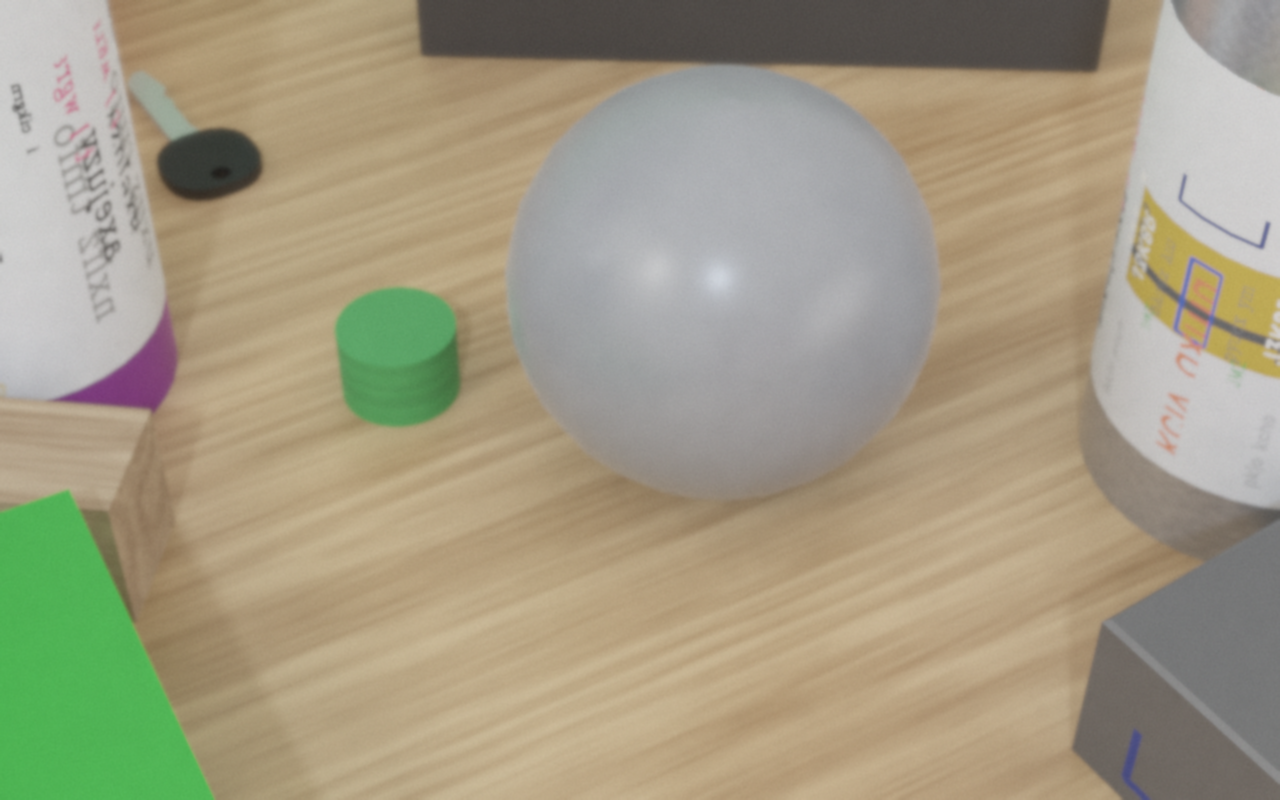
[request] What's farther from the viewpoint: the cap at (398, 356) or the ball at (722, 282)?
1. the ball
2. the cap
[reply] 2
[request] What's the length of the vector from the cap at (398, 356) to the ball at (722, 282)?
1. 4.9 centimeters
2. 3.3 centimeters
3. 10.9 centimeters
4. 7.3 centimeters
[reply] 4
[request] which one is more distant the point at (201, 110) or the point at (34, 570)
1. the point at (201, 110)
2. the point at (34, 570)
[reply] 1
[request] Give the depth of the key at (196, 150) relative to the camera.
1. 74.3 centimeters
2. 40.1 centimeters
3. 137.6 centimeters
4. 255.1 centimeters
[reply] 2
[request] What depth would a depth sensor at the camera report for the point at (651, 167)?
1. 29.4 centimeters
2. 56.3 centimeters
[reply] 1
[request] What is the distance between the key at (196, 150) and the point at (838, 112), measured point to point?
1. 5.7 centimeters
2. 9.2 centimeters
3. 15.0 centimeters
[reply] 3
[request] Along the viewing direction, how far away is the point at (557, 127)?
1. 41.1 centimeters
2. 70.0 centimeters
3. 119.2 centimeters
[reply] 1
